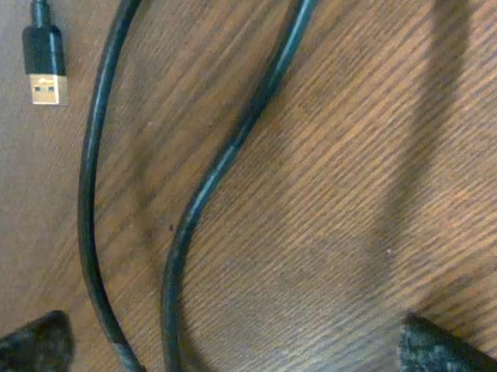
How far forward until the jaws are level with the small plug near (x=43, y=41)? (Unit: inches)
4

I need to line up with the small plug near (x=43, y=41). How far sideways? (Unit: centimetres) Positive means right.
-9

